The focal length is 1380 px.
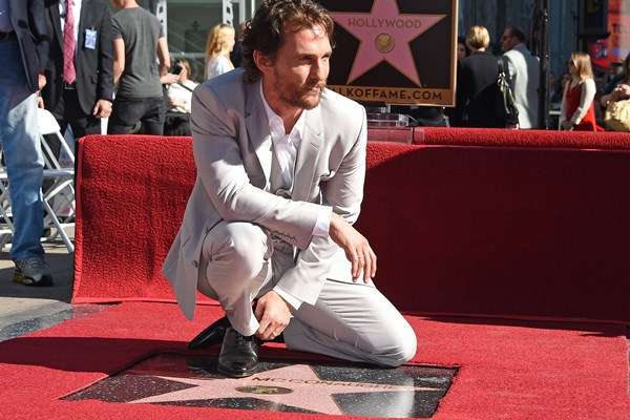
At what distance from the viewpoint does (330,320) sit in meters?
5.11

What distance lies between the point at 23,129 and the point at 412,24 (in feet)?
6.91

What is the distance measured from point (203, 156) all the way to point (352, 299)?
793 mm

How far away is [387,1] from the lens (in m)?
7.36

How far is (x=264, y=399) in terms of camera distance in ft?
14.6

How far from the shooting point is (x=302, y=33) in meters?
4.71

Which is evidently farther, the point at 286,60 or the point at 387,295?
the point at 387,295

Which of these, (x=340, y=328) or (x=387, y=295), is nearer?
(x=340, y=328)

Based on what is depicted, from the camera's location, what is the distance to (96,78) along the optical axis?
8500 millimetres

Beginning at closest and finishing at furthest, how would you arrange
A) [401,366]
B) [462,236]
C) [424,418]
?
1. [424,418]
2. [401,366]
3. [462,236]

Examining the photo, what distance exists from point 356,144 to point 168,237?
1841mm

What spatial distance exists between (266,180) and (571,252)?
1956 mm

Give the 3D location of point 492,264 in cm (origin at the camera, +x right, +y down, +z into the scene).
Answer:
(81, 25, 631)

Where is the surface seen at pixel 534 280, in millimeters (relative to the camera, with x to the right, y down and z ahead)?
(1000, 322, 6285)

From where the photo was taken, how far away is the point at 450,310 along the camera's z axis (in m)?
6.37

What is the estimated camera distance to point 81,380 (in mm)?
4656

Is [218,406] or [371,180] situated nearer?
[218,406]

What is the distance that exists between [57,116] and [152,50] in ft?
3.99

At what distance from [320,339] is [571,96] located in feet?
26.6

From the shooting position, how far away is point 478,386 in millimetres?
4684

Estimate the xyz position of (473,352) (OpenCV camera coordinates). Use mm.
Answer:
(619, 557, 5414)

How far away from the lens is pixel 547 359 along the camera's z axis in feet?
17.3

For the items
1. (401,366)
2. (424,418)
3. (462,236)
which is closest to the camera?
(424,418)
